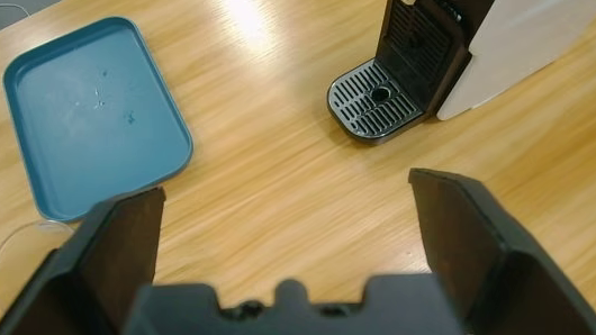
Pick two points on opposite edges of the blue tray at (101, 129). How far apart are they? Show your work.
Physical size ≈ 16.9 cm
Edge pixels: (20, 149), (164, 85)
Size in pixels = sqrt((164 - 20)^2 + (149 - 85)^2) = 158 px
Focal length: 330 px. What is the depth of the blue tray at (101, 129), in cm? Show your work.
Distance = focal length * physical size / size in pixels = 330 * 16.9 / 158 = 35.3 cm
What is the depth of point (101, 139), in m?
0.37
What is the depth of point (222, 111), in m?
0.37
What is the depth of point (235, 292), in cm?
31.0
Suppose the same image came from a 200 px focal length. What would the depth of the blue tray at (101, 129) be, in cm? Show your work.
Distance = focal length * physical size / size in pixels = 200 * 16.9 / 158 = 21.4 cm
